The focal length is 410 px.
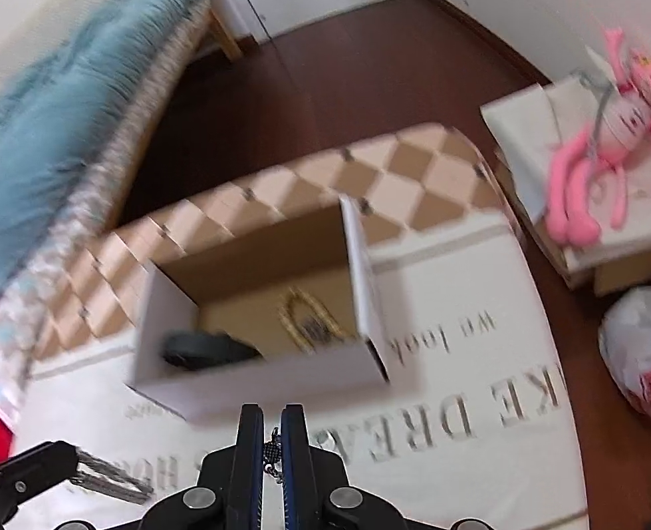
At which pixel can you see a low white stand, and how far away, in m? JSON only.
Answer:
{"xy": [527, 126], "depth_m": 0.729}

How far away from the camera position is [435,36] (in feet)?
5.03

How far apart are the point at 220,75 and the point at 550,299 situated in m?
1.97

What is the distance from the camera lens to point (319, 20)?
2.08 metres

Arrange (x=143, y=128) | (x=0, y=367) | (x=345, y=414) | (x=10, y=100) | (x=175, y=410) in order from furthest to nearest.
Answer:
(x=10, y=100) → (x=143, y=128) → (x=0, y=367) → (x=175, y=410) → (x=345, y=414)

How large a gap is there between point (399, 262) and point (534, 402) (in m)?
0.16

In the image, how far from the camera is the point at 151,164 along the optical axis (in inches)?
64.85

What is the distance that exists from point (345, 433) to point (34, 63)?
97.45 inches

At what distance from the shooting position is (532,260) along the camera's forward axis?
31.59 inches

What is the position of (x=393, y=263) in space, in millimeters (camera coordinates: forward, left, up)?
(343, -58, 2)

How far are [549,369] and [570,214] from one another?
0.41m

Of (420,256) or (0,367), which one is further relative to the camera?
(0,367)

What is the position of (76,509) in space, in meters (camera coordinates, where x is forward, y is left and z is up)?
(0.285, 0.232, -0.229)

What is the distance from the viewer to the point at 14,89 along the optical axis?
150.3 cm

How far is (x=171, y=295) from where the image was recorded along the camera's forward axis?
1.151 ft

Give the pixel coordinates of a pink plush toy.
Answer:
(614, 139)

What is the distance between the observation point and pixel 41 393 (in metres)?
0.40

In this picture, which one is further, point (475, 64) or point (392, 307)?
point (475, 64)

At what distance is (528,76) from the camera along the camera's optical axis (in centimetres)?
113.2
